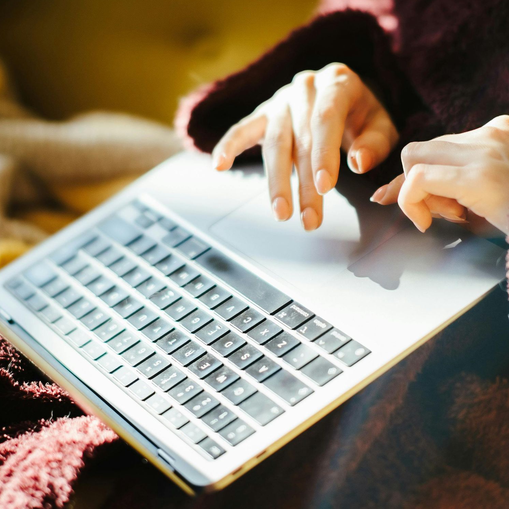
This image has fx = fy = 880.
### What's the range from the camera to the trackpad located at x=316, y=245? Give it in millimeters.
Maybe 515 mm.

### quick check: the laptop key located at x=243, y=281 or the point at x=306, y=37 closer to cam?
The nearer one is the laptop key located at x=243, y=281.

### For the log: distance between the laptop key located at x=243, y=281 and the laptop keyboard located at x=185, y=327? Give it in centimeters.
Around 4.2 cm.

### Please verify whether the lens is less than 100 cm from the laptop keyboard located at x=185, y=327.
yes

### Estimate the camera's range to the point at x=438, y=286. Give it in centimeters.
Estimated at 46.9 cm.

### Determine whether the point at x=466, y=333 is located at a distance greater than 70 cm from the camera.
no

